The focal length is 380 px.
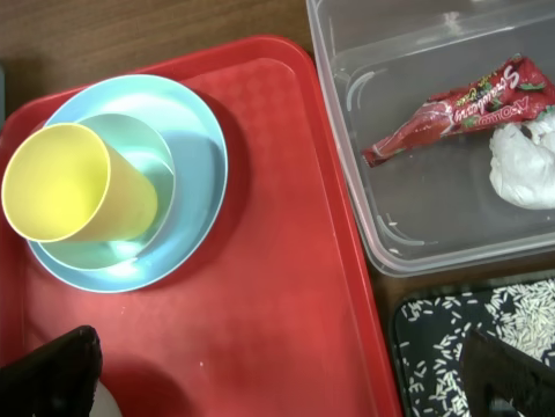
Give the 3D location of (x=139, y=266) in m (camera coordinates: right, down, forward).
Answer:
(-0.108, 0.046, 0.294)

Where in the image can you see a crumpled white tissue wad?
(533,162)

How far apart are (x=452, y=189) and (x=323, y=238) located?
101 millimetres

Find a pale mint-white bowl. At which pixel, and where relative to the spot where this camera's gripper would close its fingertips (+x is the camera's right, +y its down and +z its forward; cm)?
(152, 146), offset (-10.3, -8.5, 21.2)

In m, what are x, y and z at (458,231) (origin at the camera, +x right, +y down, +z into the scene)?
(0.129, 0.016, 0.265)

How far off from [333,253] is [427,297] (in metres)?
0.071

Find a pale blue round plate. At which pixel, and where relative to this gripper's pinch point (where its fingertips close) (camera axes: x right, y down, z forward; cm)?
(201, 162), offset (-6.2, -7.2, 21.3)

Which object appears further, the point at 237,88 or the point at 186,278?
the point at 237,88

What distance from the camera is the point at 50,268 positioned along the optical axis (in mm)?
298

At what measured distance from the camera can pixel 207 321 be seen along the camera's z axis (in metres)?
0.283

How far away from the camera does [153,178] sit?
309 millimetres

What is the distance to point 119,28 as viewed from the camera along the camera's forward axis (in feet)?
1.190

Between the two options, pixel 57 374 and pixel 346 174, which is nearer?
pixel 57 374

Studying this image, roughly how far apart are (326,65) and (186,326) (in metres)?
0.209

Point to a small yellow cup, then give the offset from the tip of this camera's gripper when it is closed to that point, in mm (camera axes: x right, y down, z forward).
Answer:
(75, 184), offset (-138, -51, 161)

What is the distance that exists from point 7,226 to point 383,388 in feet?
1.081

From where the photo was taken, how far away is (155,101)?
32.4 centimetres

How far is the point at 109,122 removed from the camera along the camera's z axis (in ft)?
0.940

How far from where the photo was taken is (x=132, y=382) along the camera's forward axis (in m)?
0.282

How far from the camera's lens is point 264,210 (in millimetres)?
294

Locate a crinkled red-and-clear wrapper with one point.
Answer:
[461, 110]

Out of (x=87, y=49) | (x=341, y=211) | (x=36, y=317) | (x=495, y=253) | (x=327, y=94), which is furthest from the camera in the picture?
(x=87, y=49)
